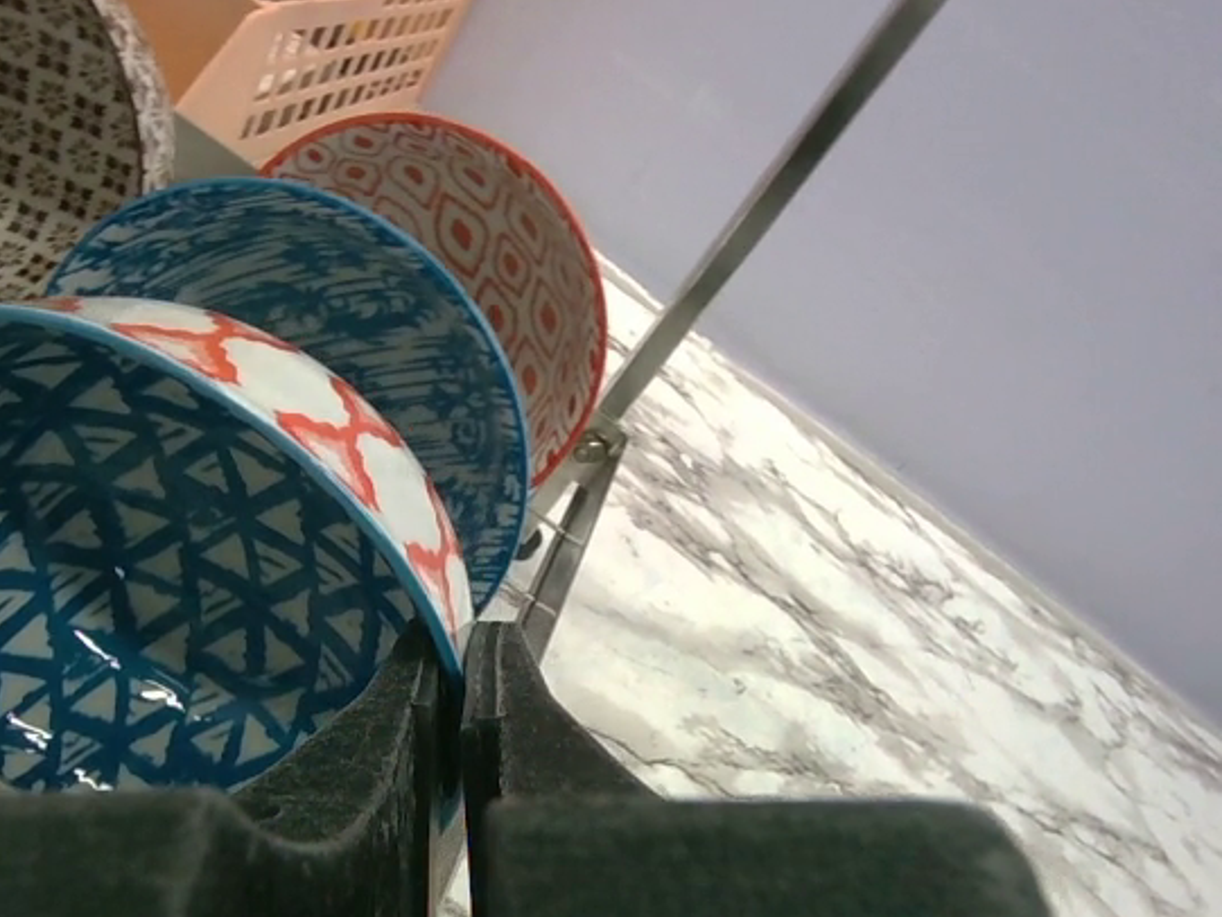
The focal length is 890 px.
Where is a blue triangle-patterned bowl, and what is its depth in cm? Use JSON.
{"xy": [71, 522], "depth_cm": 17.5}
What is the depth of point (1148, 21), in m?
0.481
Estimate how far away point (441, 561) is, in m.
0.130
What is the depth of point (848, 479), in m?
0.594
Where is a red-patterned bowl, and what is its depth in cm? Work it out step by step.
Pixel: (477, 229)
Endpoints: (351, 115), (597, 395)
Size in the image = √((597 − 351)² + (395 − 115)²) = 373 px
Real size ≈ 9.9 cm
Distance from the camera = focal length × real size ÷ size in the image = 890 × 9.9 ÷ 373 = 23.6 cm
